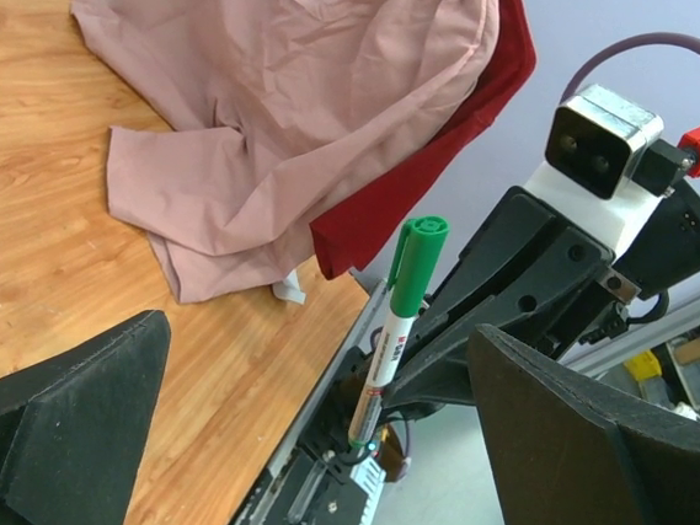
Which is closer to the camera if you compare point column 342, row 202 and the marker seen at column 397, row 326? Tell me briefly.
The nearer one is the marker seen at column 397, row 326.
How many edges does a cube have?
12 edges
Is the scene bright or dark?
Fairly bright
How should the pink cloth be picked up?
Pinch a loose fold or edge gently and lift slowly so it doesn't snag or drag.
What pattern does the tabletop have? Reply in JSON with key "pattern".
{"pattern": "wood grain"}
